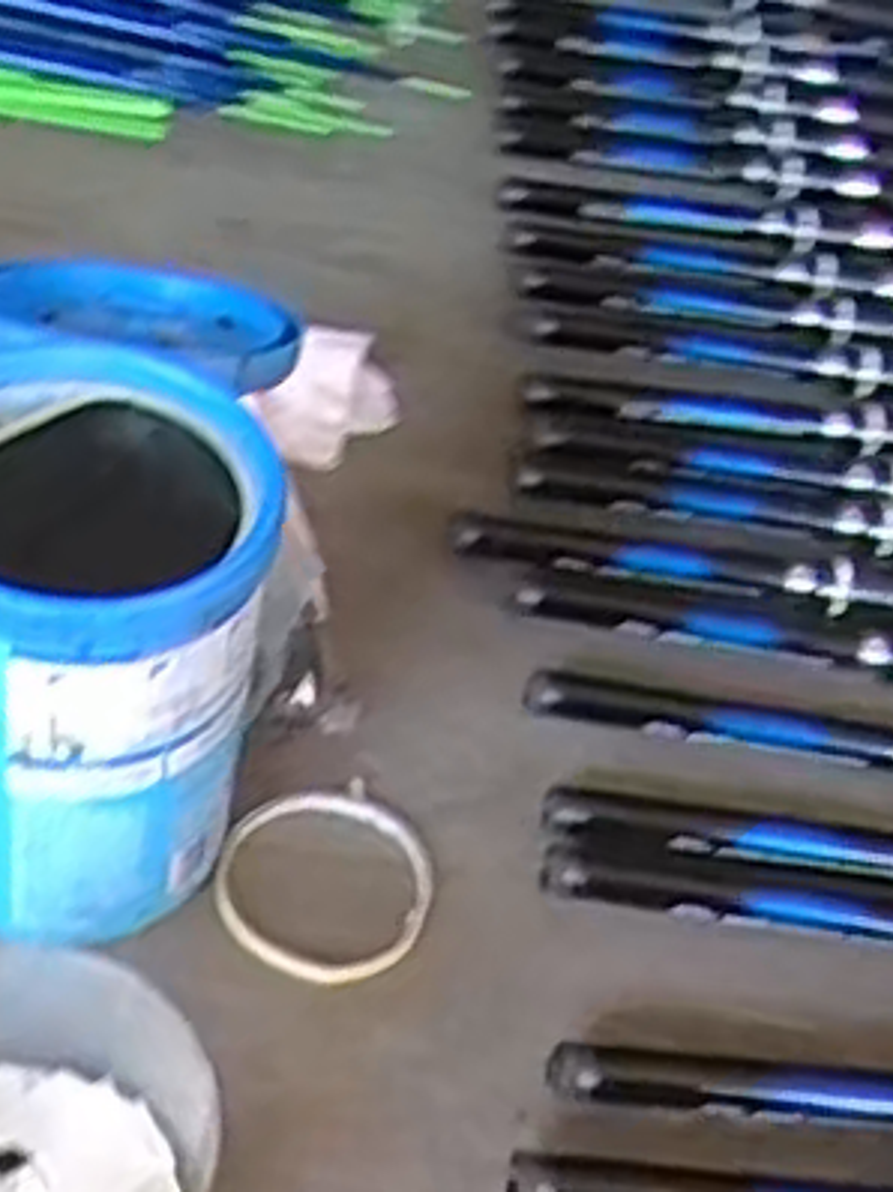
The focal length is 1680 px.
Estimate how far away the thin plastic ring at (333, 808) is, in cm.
63.8
